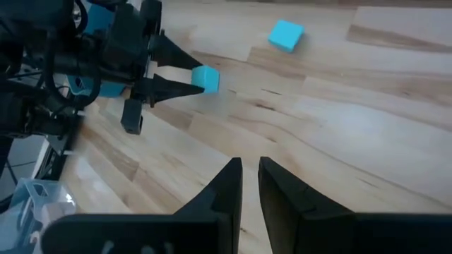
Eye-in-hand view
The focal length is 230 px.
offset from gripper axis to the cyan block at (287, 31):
right: 6.1 centimeters and up: 7.0 centimeters
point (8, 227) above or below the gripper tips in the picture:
below
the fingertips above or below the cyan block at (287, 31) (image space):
below
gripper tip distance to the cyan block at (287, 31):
22.6 centimeters
